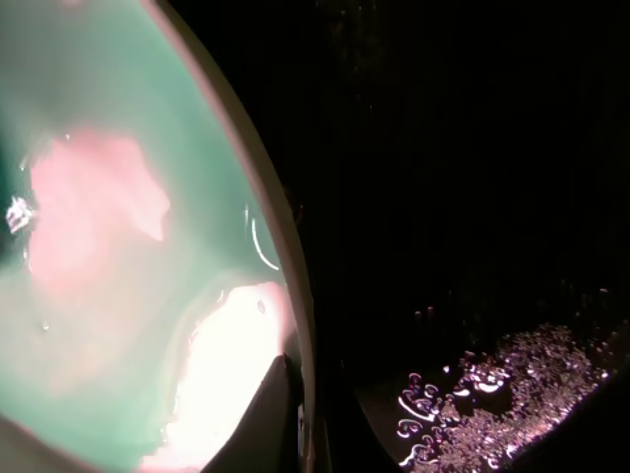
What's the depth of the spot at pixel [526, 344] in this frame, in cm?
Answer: It's 8.1 centimeters away.
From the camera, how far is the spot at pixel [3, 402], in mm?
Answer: 143 millimeters, roughly.
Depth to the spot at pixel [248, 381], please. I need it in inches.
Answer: It's 4.1 inches away.
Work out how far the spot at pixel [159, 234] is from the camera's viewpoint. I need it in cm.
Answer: Somewhere near 9.7 centimeters.
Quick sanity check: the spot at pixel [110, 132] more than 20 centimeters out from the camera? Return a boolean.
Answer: False
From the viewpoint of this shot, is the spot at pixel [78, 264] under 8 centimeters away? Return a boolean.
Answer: False
